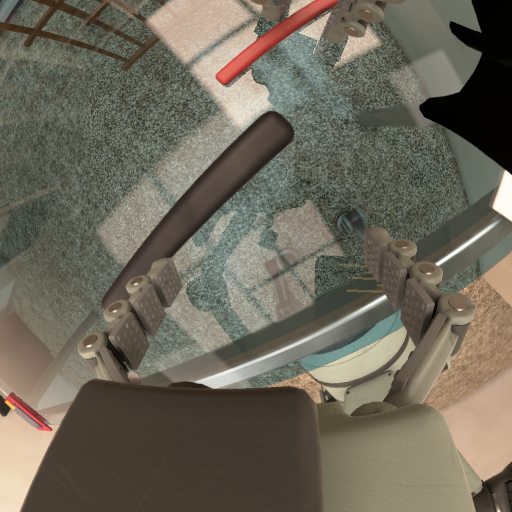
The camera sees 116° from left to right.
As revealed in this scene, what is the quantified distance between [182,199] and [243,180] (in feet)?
0.134

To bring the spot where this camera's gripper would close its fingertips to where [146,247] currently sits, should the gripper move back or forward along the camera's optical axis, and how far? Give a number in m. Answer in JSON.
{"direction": "forward", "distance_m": 0.019}

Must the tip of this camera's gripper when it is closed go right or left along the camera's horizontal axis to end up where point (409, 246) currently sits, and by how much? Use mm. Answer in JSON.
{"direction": "right", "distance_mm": 67}

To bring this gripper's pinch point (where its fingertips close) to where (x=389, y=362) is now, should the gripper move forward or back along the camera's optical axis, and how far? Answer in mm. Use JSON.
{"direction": "forward", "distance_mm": 287}

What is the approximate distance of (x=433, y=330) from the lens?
62 mm

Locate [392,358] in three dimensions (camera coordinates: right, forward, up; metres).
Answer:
(0.280, 0.438, -0.211)

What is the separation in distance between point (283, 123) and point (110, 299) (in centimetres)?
19.3

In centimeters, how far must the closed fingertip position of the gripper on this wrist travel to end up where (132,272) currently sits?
10.6

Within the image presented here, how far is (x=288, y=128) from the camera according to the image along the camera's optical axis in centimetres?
12.9

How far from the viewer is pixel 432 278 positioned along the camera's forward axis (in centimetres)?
8.3

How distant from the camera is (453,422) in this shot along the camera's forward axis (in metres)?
1.521

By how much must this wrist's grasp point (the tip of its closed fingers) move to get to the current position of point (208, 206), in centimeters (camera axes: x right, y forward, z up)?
(-3.6, 0.2, 3.3)

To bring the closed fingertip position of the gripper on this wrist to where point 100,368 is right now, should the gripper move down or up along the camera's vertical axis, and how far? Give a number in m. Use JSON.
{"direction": "down", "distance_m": 0.043}

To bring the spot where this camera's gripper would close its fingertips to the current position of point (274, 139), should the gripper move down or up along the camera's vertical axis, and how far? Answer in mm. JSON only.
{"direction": "up", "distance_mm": 67}

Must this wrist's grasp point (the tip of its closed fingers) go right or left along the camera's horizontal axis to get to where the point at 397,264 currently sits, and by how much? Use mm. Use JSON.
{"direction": "right", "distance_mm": 55}

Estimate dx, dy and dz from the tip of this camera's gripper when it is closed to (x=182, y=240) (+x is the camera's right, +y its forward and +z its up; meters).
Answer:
(-0.056, 0.016, 0.013)

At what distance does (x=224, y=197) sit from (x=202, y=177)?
0.018 meters

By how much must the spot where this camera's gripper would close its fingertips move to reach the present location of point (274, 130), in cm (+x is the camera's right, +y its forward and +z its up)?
(0.3, -2.1, 7.2)

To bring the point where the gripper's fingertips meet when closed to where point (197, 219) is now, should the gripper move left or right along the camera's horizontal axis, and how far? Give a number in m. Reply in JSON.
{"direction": "left", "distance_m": 0.044}

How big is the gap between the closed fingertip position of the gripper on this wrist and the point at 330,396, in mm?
822
